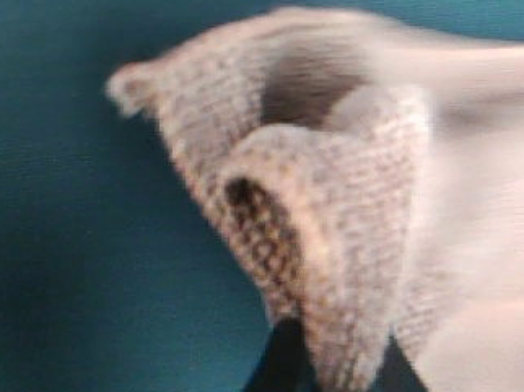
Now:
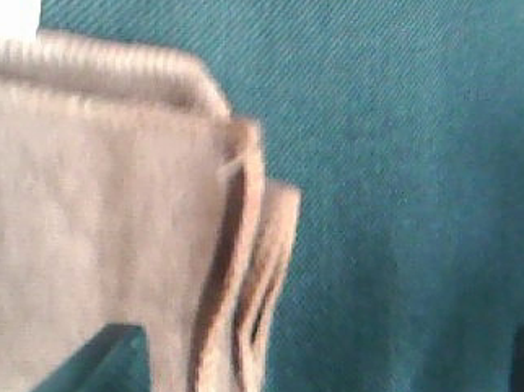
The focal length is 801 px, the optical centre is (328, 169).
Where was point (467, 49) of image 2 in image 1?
out of view
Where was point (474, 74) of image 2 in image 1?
out of view
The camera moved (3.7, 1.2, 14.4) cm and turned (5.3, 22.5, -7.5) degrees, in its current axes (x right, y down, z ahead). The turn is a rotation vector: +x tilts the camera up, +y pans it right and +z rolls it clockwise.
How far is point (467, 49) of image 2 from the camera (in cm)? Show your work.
Same point in image 1: out of view, so can't triangulate
Estimated depth ≈ 30.2 cm
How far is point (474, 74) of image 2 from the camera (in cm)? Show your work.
Same point in image 1: out of view, so can't triangulate
Estimated depth ≈ 30.5 cm
